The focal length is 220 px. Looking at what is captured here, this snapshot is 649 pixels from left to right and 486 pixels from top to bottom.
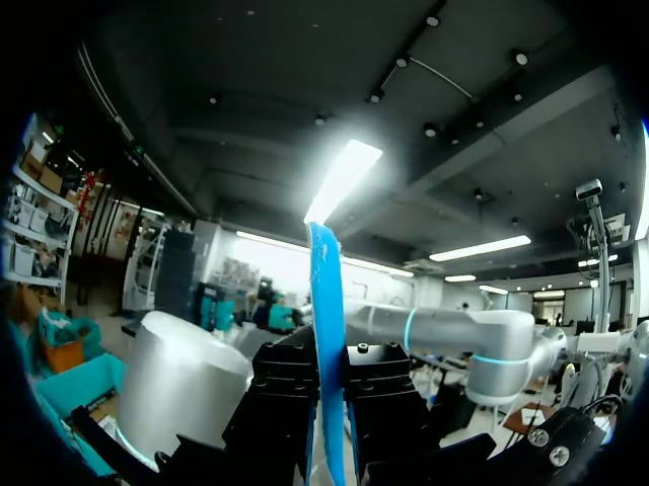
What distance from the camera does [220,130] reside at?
7.920ft

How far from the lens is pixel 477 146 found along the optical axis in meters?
1.434

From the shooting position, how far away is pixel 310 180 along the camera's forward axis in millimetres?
3345

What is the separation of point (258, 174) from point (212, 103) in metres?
1.615

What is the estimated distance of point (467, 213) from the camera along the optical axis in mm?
2773

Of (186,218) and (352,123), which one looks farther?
(186,218)

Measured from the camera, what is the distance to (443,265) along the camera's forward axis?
5218mm

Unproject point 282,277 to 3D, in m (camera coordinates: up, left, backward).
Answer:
(-0.672, 1.128, -4.896)

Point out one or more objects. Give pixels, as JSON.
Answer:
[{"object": "flat blue insole", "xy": [327, 305]}]

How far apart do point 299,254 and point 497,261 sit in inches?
196.33

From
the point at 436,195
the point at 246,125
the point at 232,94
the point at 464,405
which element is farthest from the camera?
the point at 436,195

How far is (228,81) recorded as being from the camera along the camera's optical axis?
5.296 feet

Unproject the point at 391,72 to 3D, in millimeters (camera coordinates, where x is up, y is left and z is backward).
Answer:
(1510, -520, -1310)

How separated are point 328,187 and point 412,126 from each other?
1.144 m

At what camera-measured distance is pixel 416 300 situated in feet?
17.721

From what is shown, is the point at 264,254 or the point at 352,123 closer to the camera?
the point at 352,123

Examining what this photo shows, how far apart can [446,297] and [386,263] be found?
2210 mm

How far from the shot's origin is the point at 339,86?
1634 millimetres
